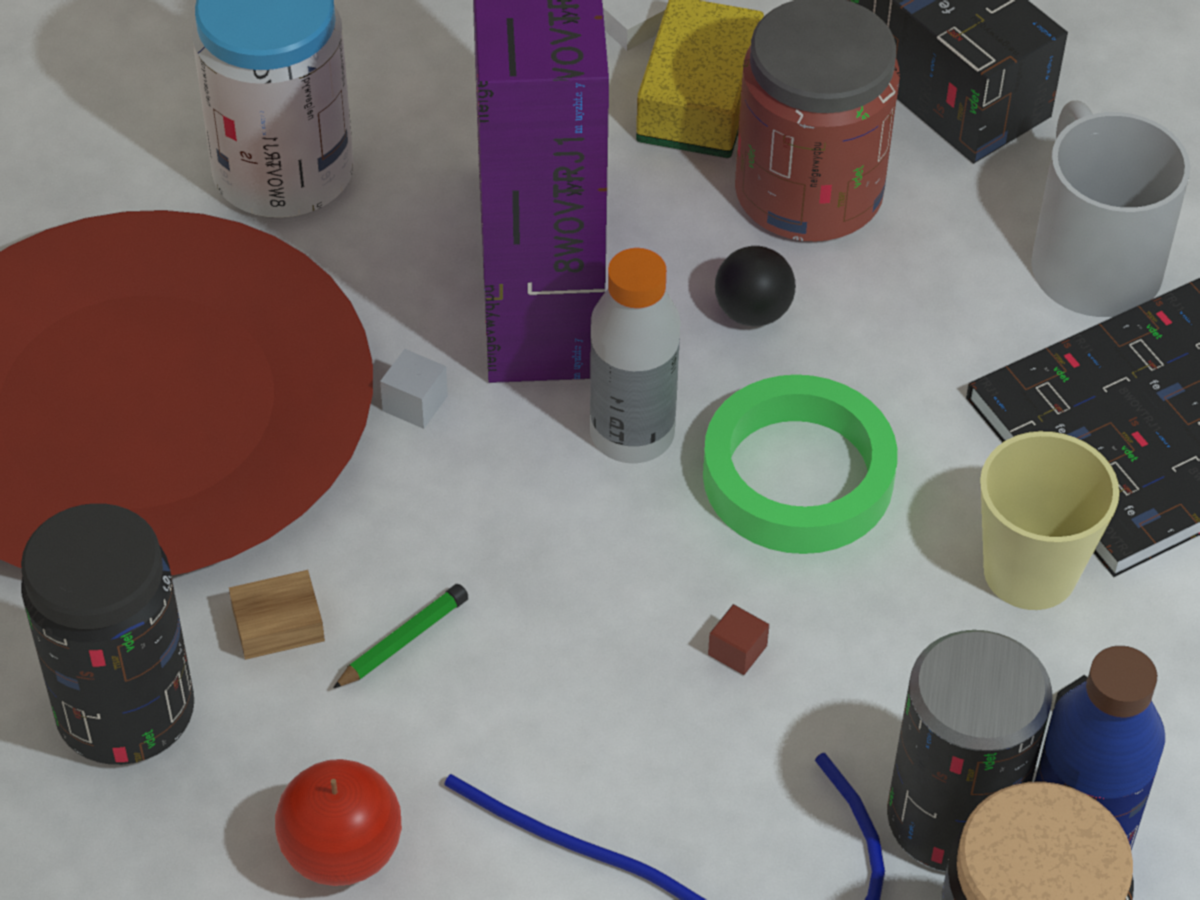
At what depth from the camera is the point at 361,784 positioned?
133.5cm

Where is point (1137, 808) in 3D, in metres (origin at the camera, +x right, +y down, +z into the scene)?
(0.250, 0.167, 1.307)

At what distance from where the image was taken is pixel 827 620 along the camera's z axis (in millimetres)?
1460

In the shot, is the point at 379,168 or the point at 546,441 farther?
the point at 379,168

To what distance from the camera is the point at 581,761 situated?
1.407m

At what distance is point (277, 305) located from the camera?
1.575m

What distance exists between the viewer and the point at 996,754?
1279 millimetres

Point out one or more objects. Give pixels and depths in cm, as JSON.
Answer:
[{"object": "ball", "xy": [755, 286], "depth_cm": 154.8}, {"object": "cube", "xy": [738, 639], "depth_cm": 142.6}]

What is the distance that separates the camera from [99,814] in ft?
4.545

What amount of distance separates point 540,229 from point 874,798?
33.9cm

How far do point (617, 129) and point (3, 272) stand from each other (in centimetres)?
37.0

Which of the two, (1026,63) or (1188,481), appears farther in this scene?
(1026,63)

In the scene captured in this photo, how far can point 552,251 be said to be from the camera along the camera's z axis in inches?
57.93

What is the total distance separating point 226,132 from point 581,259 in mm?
237

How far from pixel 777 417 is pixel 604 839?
0.912 ft

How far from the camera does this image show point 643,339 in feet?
4.741

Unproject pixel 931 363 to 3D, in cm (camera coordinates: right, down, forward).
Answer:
(18.5, -4.8, 156.7)

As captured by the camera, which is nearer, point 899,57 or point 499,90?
point 499,90
